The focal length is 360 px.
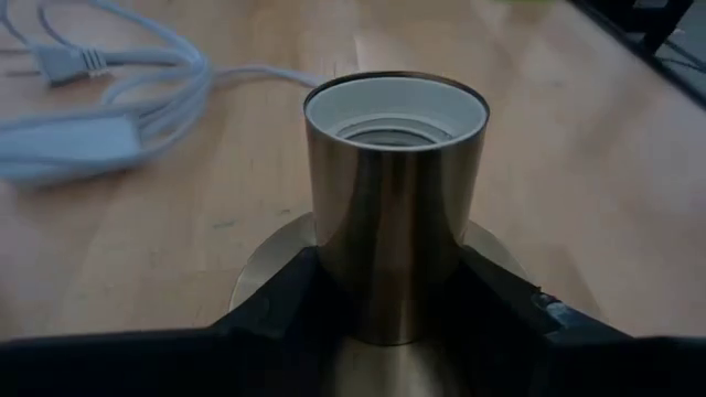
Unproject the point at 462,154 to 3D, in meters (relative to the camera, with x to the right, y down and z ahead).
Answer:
(0.020, -0.009, 0.066)

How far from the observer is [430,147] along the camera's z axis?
0.205 feet

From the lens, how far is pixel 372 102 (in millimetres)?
84

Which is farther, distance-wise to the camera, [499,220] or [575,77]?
[575,77]

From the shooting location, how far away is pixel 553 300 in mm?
72

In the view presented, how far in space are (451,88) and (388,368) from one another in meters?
0.068

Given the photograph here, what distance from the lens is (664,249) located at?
17.3 centimetres

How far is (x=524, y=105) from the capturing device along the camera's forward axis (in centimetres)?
25.3

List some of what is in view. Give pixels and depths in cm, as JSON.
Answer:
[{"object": "brass lamp socket", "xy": [394, 199], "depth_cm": 6.7}]

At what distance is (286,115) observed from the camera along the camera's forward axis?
229mm

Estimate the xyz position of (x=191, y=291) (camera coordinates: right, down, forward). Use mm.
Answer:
(-67, 37, 145)

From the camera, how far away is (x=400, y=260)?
75mm

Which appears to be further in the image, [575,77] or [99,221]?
[575,77]

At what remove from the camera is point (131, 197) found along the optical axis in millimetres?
177

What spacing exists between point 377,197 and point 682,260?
0.186 m

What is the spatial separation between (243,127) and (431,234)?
0.176 m

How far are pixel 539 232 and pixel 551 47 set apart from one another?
227 millimetres

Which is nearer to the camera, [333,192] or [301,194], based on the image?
[333,192]
